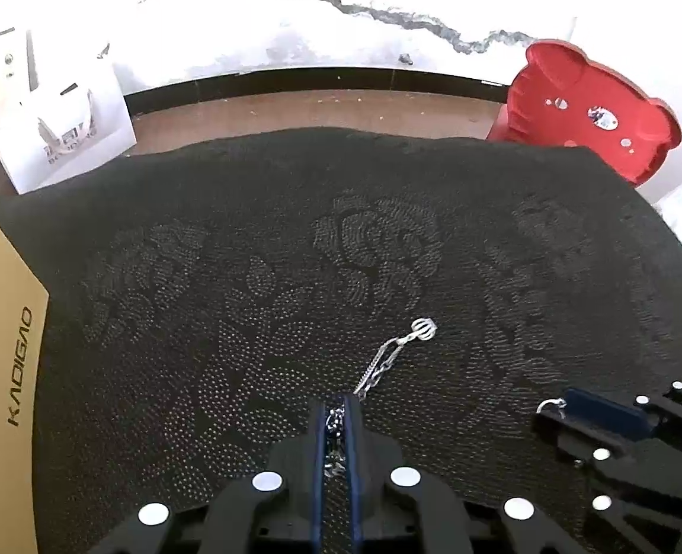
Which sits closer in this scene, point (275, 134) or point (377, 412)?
point (377, 412)

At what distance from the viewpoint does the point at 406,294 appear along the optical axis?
0.219 m

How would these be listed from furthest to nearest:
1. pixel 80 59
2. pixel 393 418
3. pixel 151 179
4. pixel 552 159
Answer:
1. pixel 80 59
2. pixel 552 159
3. pixel 151 179
4. pixel 393 418

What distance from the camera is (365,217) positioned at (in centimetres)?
25.6

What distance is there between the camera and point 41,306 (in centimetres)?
17.8

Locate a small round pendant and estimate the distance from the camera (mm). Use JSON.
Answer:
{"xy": [423, 327], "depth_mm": 206}

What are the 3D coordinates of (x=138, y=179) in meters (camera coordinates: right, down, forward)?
(-0.173, -0.089, 0.272)

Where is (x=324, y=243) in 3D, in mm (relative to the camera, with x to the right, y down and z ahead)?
(-11, -22, 238)

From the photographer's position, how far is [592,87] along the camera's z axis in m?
0.439

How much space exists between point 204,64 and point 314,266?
1340mm

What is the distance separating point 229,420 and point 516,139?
0.748m

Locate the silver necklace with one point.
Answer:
(388,357)

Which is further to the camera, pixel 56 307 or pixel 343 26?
pixel 343 26

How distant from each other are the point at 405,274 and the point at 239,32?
132.7 cm

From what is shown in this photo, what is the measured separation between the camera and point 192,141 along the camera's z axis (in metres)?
1.092

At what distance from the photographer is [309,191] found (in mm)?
269

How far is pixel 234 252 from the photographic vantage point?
0.227 metres

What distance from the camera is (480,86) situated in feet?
4.751

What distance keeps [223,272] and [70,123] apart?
1.024m

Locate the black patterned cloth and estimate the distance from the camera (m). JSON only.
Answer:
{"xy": [268, 288], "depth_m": 0.213}
